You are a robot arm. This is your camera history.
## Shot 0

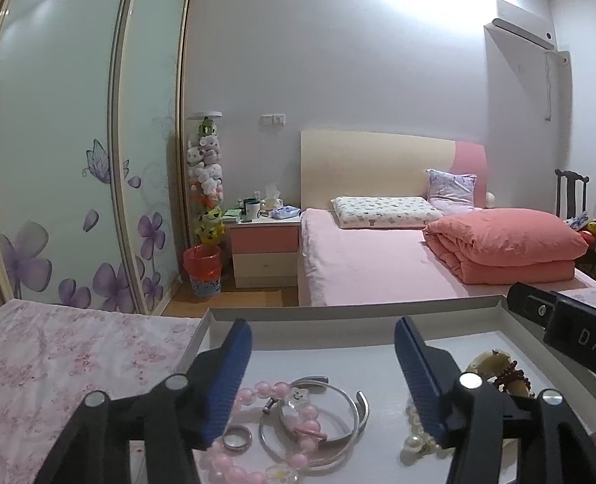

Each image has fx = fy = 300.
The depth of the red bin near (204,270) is 6 feet.
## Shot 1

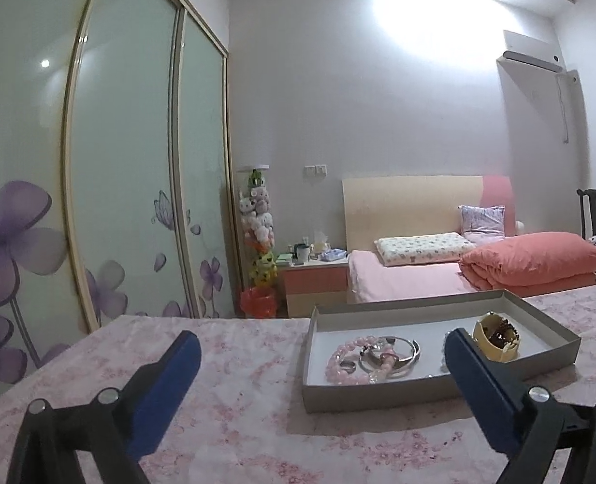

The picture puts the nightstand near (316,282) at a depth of 7 feet.
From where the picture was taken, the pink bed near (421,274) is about 5 feet away.
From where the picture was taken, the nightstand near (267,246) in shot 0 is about 6 feet away.
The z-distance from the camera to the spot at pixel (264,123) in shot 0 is 6 feet.
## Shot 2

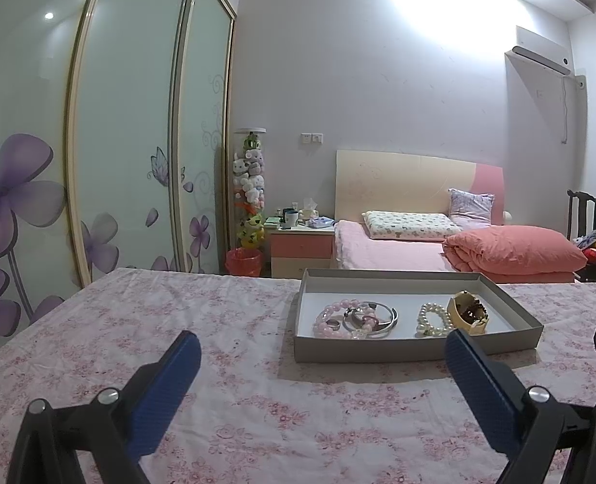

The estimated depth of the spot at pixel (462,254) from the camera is 5 feet.
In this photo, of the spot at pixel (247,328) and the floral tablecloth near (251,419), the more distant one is the spot at pixel (247,328).
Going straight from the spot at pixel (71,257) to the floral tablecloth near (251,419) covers 3 feet.
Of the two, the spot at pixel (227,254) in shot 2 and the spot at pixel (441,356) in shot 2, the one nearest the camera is the spot at pixel (441,356) in shot 2.
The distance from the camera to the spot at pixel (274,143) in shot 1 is 7 feet.
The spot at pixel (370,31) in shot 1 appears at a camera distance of 7 feet.
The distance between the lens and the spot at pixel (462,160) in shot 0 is 6 feet.
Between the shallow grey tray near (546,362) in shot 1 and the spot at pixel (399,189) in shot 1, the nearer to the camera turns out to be the shallow grey tray near (546,362) in shot 1.
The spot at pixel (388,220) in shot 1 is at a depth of 7 feet.
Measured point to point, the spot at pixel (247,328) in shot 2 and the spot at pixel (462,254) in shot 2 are 4 feet apart.
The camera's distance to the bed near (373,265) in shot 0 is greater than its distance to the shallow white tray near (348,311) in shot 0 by 3 feet.
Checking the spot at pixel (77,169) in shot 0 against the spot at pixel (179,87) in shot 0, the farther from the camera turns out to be the spot at pixel (179,87) in shot 0.
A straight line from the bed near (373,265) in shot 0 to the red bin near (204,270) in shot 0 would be 4 feet long.
